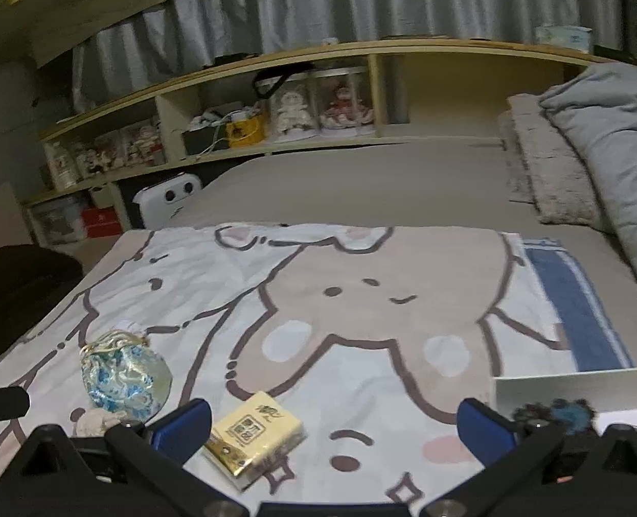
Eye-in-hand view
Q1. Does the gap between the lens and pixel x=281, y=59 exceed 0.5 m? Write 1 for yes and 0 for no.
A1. 1

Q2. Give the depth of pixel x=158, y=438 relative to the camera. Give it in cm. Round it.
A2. 9 cm.

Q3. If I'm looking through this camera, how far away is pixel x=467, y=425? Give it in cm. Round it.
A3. 11 cm.

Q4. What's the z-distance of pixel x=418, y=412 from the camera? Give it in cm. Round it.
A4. 30 cm.

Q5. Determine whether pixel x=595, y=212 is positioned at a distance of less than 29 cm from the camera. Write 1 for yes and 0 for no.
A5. 0

